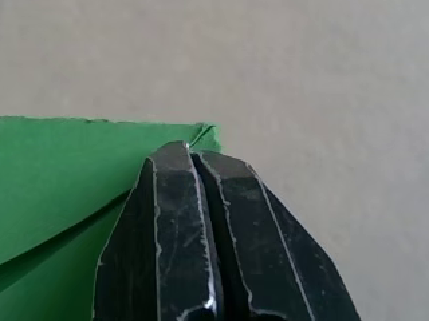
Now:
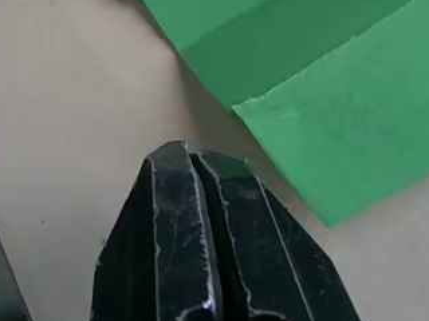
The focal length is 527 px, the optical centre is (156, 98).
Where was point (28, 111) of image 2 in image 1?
out of view
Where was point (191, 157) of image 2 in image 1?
on the gripper
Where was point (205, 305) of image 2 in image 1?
on the gripper
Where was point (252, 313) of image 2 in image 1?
on the gripper
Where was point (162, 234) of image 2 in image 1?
on the gripper
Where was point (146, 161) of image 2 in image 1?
on the gripper
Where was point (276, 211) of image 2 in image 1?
on the gripper
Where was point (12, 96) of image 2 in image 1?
out of view
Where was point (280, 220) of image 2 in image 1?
on the gripper
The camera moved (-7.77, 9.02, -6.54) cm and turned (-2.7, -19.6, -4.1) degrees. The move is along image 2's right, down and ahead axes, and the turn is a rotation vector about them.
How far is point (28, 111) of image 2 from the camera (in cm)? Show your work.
In image 1: out of view, so can't triangulate
Depth by eye ≈ 15.1 cm
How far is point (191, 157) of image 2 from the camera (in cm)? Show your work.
In image 1: it moves with the camera, so can't triangulate
Depth by eye ≈ 8.4 cm
